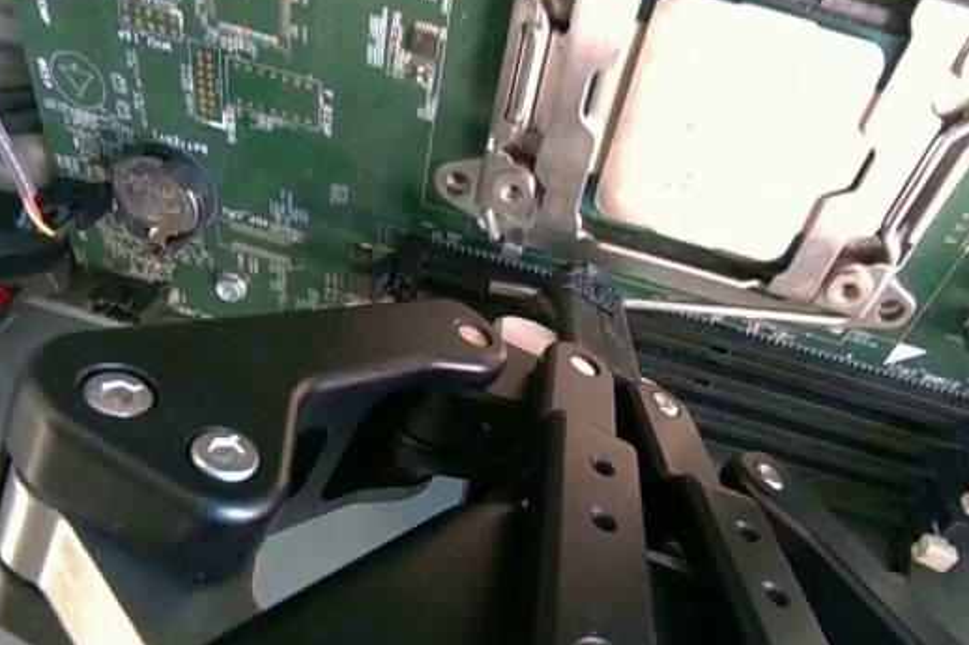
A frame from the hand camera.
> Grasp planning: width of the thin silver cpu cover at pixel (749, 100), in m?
0.043 m
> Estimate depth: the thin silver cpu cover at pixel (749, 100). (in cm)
12.5 cm
